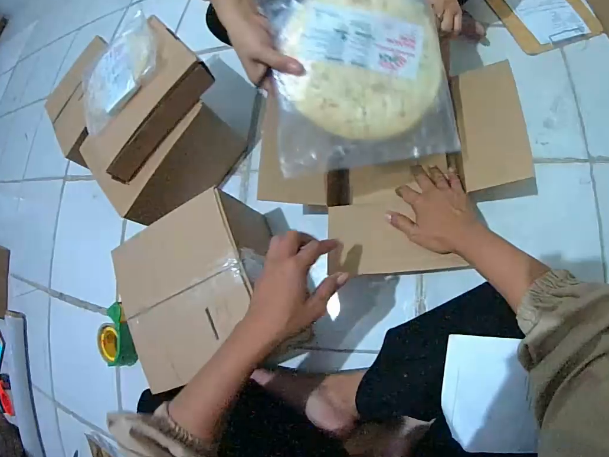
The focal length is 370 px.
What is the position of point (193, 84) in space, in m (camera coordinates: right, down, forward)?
(-0.175, -0.205, 0.498)

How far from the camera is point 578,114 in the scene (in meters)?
0.494

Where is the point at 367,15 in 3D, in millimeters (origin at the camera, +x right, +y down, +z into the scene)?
(65, -246, 367)

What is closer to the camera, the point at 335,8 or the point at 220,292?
the point at 335,8

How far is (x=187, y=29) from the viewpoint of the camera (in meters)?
0.795

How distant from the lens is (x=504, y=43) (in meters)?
0.561

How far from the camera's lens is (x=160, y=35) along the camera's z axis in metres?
0.507

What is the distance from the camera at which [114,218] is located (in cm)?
74.8

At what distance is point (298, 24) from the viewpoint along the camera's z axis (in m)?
0.371

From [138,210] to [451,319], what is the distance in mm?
482

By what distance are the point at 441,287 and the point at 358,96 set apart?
32.1 cm

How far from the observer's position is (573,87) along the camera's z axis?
0.510m

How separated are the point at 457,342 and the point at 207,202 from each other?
0.352 meters

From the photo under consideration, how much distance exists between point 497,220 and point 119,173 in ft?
1.948

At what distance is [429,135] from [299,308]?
0.853 ft

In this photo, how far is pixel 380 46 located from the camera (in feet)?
1.234

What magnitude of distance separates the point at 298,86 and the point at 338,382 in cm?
40.4

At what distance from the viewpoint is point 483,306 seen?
39.7 cm

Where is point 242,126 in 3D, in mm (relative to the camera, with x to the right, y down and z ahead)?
(-124, -192, 682)
